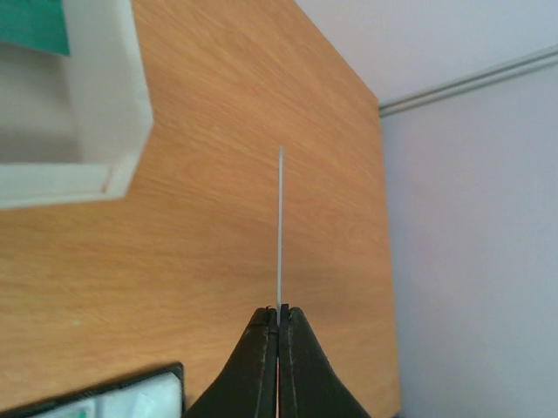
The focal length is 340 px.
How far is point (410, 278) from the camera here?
75.4 centimetres

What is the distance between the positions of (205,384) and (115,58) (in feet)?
0.906

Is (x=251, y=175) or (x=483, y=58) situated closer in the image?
(x=251, y=175)

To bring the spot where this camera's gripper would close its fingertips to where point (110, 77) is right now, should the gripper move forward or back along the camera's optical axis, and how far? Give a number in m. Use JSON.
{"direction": "forward", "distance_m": 0.124}

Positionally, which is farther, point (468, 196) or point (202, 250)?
point (468, 196)

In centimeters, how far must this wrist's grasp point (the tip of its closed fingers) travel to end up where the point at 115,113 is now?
18.9

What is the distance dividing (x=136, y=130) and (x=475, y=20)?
65.7 cm

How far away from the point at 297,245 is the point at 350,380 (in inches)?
9.67

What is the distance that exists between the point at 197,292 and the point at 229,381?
0.275 m

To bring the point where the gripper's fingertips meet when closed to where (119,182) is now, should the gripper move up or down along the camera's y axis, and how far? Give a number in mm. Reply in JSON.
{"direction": "up", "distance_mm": 50}

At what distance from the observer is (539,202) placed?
64.8 centimetres

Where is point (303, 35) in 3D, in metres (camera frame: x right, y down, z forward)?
(0.047, -0.293, 0.581)

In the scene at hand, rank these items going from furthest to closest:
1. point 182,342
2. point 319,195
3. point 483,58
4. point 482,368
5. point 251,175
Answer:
point 483,58 > point 482,368 > point 319,195 > point 251,175 > point 182,342

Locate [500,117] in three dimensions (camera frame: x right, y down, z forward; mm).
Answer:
(479, -189, 723)

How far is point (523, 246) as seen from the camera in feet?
2.122

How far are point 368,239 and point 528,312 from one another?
315 millimetres

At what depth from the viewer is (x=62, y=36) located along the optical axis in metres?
0.237

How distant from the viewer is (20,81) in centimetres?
22.5

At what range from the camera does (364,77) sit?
0.781 meters

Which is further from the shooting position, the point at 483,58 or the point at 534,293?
the point at 483,58

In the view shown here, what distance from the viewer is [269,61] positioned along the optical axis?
1.578 ft

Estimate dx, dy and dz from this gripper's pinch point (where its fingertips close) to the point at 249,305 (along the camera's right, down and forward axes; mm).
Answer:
(-29, 74, 277)

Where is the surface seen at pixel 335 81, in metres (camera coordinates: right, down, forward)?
(0.114, -0.243, 0.659)

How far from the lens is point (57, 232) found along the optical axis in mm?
231

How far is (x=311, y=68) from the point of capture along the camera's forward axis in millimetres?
586

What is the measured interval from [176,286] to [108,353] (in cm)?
7.4

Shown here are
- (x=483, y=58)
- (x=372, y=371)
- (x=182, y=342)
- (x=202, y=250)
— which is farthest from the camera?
(x=483, y=58)
